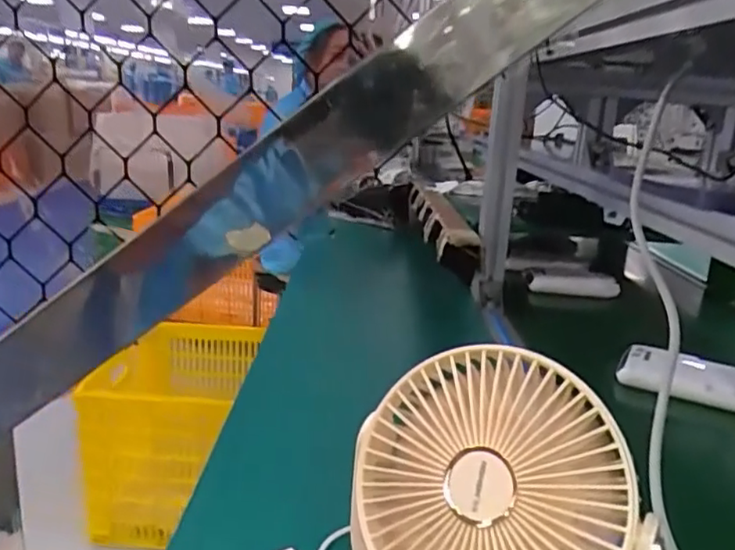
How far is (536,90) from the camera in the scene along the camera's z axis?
3.032 ft

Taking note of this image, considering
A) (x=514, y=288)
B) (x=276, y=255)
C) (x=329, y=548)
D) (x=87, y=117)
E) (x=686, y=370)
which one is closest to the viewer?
(x=87, y=117)

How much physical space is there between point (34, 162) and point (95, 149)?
21 millimetres

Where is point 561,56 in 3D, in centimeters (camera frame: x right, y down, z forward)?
(24.0, -27.0, 77.4)

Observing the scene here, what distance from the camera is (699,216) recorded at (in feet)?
1.860

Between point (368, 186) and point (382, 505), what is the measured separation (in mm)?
1190

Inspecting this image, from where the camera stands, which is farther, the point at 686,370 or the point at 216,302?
the point at 216,302

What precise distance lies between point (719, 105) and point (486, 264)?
384mm

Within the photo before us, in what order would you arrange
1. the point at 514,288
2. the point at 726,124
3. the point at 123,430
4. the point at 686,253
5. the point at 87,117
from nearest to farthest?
the point at 87,117, the point at 726,124, the point at 514,288, the point at 686,253, the point at 123,430

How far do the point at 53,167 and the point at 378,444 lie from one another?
0.234m

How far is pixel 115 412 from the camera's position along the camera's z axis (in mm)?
1336

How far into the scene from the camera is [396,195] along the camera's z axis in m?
1.437

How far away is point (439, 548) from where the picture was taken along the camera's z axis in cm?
32.9

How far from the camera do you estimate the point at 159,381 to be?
1.803 m

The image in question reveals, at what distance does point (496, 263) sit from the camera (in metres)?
0.932

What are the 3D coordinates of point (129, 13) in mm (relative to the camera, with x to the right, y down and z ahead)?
(-71, -78, 186)

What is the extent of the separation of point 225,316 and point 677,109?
172.5cm

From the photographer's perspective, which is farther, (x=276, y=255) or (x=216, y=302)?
(x=216, y=302)

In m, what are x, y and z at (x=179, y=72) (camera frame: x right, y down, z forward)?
(-0.058, -0.063, 0.193)

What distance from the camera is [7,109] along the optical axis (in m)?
0.196

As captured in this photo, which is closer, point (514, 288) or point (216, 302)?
point (514, 288)

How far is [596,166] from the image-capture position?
873mm

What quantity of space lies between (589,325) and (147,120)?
3.319 feet
